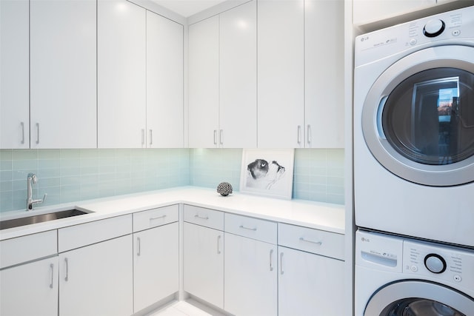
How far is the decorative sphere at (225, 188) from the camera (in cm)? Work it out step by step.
Opposite edges: (216, 189), (232, 189)
Real size ≈ 15.0 cm
Size in the image = 232 - 216 = 16 px
Focal length ≈ 270 px
Depth = focal length · real size / size in the image = 270 · 15.0 / 16 = 253.1 cm
